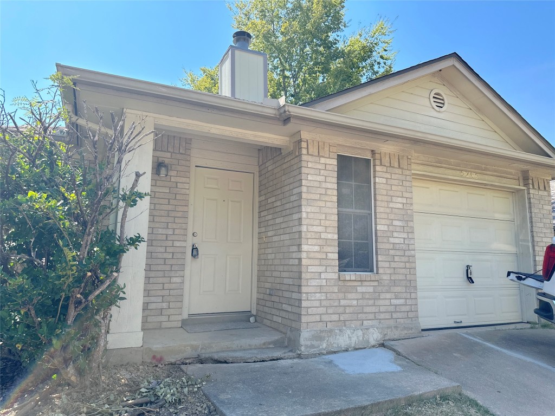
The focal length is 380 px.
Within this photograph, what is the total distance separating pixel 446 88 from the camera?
6.25 metres

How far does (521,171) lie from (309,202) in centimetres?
431

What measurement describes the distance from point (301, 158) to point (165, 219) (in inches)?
76.1

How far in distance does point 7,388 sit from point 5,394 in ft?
0.27

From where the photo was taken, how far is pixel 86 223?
123 inches

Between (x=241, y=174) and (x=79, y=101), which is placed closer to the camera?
(x=79, y=101)

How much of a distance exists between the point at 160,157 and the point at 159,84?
1.50 meters

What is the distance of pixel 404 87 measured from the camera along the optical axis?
19.2 ft

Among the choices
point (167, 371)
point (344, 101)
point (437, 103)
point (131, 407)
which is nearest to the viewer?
point (131, 407)

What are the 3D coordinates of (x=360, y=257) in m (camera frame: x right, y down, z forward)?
(1.10, 0.66, 5.10)

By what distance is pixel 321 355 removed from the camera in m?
4.40

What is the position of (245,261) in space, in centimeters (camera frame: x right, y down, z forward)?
(-48, 80, 570)

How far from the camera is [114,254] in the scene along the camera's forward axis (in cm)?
331

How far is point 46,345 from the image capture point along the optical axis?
290 cm

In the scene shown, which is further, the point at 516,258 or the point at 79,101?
the point at 516,258

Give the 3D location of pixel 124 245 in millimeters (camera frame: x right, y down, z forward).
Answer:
(-1342, 330, 3361)

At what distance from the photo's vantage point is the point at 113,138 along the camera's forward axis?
3148 millimetres

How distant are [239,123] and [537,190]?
5439mm

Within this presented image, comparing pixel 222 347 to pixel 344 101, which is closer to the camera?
pixel 222 347

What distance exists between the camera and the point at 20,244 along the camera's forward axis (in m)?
3.07

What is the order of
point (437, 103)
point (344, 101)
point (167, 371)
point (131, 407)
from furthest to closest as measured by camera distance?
point (437, 103) > point (344, 101) > point (167, 371) > point (131, 407)

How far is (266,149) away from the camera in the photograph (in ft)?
18.8

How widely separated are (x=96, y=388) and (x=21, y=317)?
2.80 ft
